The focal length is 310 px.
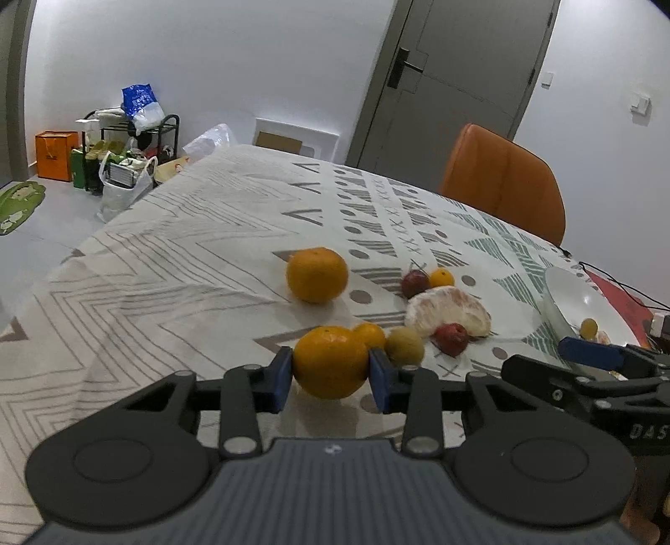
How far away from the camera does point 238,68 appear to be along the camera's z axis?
135.2 cm

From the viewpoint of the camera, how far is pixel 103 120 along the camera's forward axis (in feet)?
4.185

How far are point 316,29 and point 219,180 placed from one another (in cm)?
146.8

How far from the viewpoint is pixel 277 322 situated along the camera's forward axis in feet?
0.670

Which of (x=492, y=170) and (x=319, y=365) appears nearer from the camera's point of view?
(x=319, y=365)

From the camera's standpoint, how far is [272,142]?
1.571 metres

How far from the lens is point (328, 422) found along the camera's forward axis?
15.7 centimetres

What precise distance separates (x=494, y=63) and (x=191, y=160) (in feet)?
5.778

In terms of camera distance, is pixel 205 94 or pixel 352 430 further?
pixel 205 94

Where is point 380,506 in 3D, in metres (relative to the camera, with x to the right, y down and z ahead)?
(0.008, 0.039, 0.043)

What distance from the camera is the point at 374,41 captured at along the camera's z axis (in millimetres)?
1259

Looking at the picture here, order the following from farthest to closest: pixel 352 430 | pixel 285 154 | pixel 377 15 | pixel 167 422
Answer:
pixel 377 15 > pixel 285 154 > pixel 352 430 > pixel 167 422

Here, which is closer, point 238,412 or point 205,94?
point 238,412

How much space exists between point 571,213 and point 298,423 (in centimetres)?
143.7

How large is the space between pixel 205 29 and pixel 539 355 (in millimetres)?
1950

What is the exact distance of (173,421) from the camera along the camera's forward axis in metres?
0.064

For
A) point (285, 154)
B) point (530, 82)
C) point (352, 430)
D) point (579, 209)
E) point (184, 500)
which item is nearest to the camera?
point (184, 500)

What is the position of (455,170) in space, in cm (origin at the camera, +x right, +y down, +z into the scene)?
(29.4, -26.3, 67.4)

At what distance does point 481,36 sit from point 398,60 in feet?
1.742

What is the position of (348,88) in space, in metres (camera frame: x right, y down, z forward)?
(0.085, -1.016, 1.432)

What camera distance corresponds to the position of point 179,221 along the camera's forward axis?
0.855ft

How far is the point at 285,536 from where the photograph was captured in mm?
36

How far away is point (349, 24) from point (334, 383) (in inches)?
68.41
